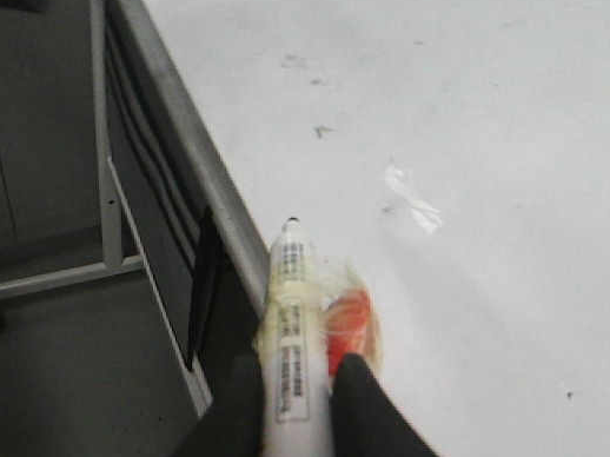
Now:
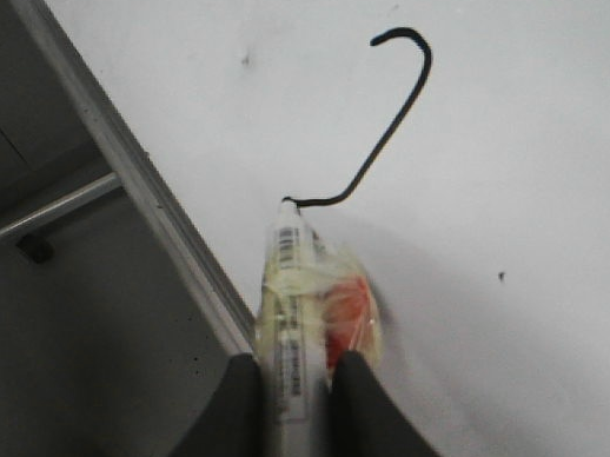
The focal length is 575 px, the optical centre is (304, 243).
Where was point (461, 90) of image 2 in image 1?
[553, 266]
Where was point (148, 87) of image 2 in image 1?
[292, 207]
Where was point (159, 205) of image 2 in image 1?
hidden
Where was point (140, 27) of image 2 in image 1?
[297, 165]
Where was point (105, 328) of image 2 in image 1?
[35, 416]
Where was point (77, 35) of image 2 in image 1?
[232, 156]
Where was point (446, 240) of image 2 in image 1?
[528, 362]
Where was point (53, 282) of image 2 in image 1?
out of view
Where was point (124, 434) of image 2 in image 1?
out of view
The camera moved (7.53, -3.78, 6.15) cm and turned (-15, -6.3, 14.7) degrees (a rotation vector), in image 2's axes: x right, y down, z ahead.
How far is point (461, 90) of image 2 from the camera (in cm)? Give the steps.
In image 1: (553, 266)
Lens distortion: small
Without the rotation = (553, 266) rotated by (15, 6.3, -14.7) degrees = (621, 32)
Disparity in x = 621 - 461 = 160 px
Pixels from centre = 621 - 304 = 317 px
Depth = (focal length × move right - pixels from centre × move ahead) / disparity = (575 × 7.53 - 317 × 6.15) / 160 = (4329.75 - 1949.55) / 160 = 2380.2 / 160 = 14.9 cm
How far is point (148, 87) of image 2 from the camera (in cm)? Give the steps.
In image 1: (292, 207)
Lens distortion: small
Without the rotation = (292, 207) rotated by (15, 6.3, -14.7) degrees = (327, 47)
Disparity in x = 327 - 148 = 179 px
Pixels from centre = 327 - 304 = 23 px
Depth = (focal length × move right - pixels from centre × move ahead) / disparity = (575 × 7.53 - 23 × 6.15) / 179 = (4329.75 - 141.45) / 179 = 4188.3 / 179 = 23.4 cm
